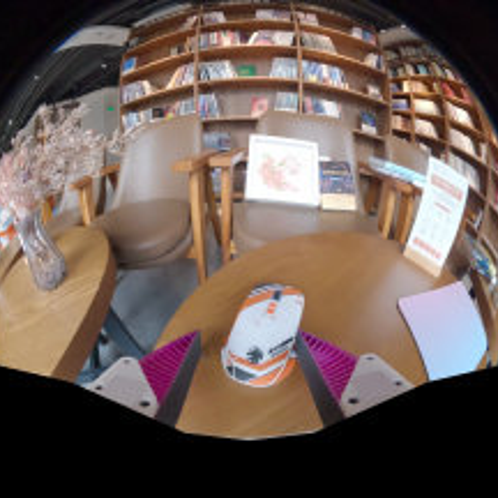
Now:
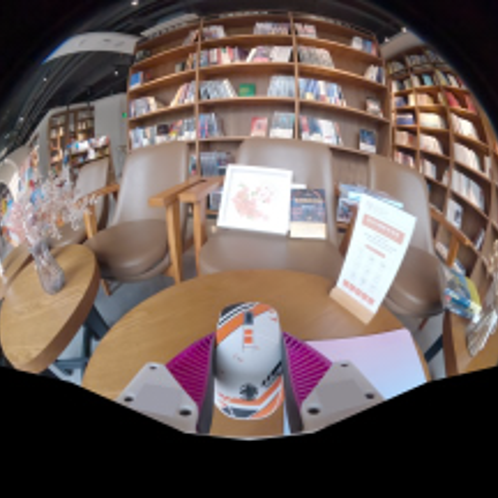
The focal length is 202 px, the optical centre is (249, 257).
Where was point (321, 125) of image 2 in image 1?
[325, 106]
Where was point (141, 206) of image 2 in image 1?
[147, 185]
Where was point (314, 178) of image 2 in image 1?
[338, 151]
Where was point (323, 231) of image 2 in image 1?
[353, 203]
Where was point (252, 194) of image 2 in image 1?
[278, 165]
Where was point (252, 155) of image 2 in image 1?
[272, 127]
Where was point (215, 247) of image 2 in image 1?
[248, 220]
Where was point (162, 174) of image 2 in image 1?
[172, 148]
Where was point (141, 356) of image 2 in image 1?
hidden
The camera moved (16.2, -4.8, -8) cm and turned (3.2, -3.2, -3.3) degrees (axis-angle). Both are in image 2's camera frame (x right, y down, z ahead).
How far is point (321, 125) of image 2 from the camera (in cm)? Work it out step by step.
Same point in image 1: (325, 106)
Lens distortion: too large to triangulate
Depth: about 131.0 cm
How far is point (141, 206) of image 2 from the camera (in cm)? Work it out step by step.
Same point in image 1: (147, 185)
Lens distortion: too large to triangulate
Depth: about 94.8 cm
